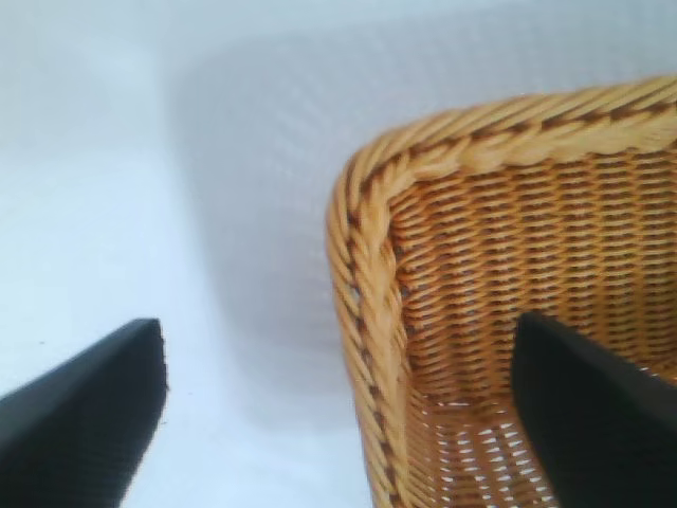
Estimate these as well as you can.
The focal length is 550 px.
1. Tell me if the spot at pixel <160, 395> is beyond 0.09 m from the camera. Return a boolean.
true
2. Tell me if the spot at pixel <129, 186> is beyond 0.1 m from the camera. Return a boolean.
true
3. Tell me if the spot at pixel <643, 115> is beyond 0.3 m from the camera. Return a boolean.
false
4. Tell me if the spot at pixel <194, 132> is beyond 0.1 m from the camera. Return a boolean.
true
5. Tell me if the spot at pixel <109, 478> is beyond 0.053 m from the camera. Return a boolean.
true
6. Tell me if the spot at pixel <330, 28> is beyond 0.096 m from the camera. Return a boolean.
true
